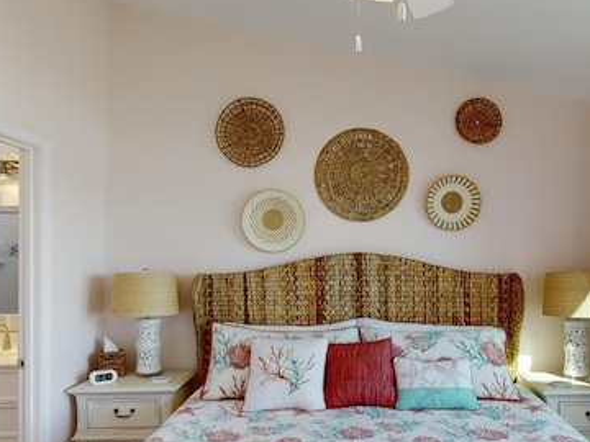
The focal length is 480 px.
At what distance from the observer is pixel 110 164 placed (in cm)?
320

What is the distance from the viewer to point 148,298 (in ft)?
9.08

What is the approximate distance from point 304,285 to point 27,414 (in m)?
1.57

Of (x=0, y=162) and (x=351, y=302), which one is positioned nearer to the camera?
(x=351, y=302)

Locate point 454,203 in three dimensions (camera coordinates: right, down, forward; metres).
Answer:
(0.99, -0.10, 2.88)

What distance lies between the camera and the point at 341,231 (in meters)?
2.97

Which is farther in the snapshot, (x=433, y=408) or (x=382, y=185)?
(x=382, y=185)

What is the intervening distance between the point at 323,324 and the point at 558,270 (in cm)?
149

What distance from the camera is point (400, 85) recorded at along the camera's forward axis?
3019 millimetres

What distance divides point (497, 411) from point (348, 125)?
1861 millimetres

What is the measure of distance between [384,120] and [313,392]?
5.58ft

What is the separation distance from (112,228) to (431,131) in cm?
209

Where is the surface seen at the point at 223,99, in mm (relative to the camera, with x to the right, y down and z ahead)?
(-424, -750, 3143)

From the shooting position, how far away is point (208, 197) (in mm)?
3092

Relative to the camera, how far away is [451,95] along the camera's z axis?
2977 millimetres

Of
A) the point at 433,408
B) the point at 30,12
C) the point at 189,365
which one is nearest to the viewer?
the point at 433,408

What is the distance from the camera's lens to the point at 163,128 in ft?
10.4

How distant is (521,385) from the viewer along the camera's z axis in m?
2.60

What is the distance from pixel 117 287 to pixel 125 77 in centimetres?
134

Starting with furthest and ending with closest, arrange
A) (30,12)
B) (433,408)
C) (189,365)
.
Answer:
(189,365) → (30,12) → (433,408)

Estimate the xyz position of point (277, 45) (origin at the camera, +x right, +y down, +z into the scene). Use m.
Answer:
(-0.09, -1.09, 3.14)

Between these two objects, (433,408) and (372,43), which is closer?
(433,408)

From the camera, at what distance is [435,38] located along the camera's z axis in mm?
2633
